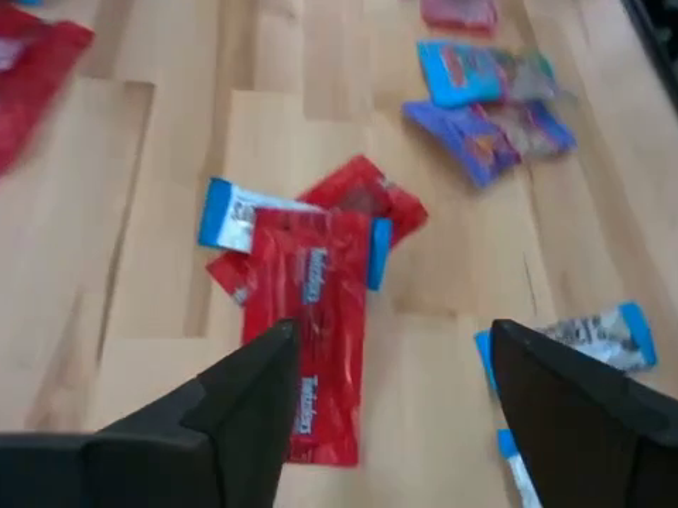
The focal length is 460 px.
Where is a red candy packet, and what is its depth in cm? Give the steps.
Location: (310, 246)
Endpoints: (297, 462), (310, 212)
Size in the image = sqrt((310 - 297)**2 + (462 - 212)**2) = 250 px
True size ~ 10.9 cm
Depth = focal length * true size / size in the image = 460 * 10.9 / 250 = 20.1 cm
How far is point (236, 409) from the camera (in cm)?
6.5
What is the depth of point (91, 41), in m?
0.275
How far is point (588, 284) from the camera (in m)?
0.253
